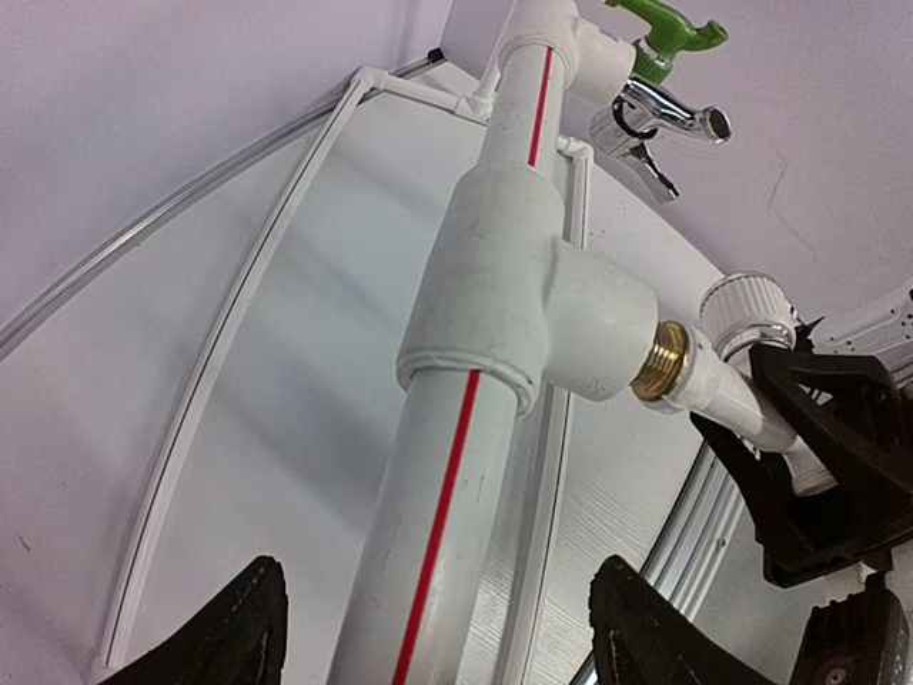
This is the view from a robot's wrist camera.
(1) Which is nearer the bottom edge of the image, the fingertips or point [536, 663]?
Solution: point [536, 663]
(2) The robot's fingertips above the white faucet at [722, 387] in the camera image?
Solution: nope
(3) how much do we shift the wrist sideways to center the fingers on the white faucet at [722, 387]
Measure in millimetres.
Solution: right: 83 millimetres
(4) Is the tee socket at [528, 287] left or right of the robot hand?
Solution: right
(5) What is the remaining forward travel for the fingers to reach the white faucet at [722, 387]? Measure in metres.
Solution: approximately 0.048 metres
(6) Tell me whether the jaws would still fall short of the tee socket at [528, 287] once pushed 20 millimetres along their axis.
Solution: yep
